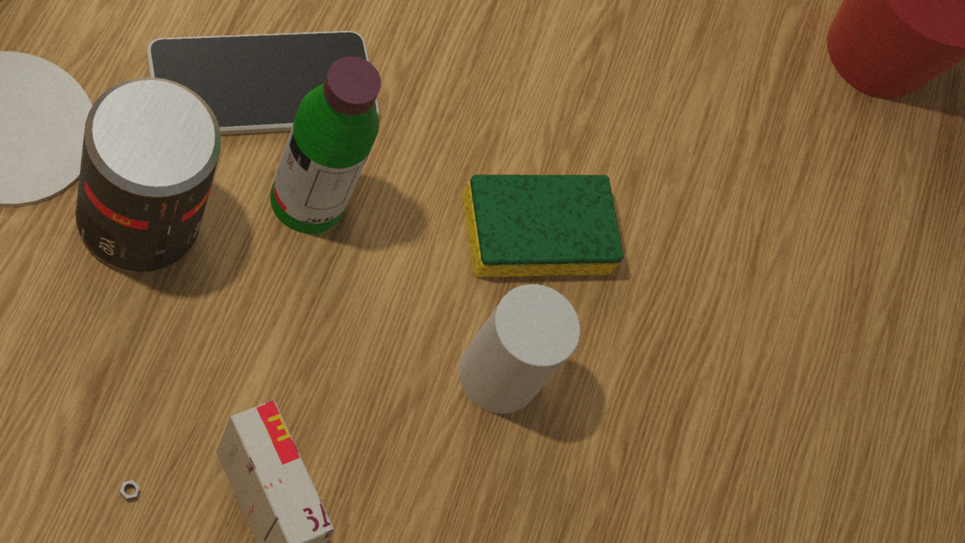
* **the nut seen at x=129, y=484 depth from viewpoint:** 0.919 m
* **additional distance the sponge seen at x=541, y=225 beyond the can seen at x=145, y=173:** 0.152 m
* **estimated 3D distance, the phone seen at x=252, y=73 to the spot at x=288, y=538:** 0.323 m
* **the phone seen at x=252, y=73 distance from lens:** 1.042 m
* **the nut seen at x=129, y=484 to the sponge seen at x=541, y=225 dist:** 0.301 m
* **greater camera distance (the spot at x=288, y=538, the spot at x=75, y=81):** The spot at x=75, y=81
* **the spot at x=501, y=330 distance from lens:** 0.931 m
